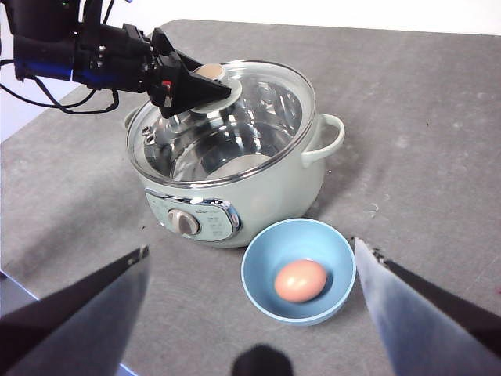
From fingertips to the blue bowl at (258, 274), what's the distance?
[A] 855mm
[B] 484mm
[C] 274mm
[C]
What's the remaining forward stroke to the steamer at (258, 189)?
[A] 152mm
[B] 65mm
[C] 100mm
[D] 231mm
[D]
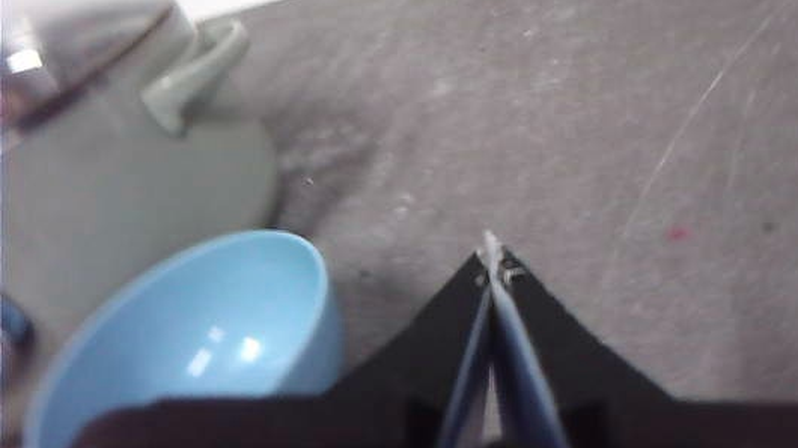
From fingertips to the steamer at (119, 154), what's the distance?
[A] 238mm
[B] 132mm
[A]
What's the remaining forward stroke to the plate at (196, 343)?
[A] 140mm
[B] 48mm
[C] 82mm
[A]
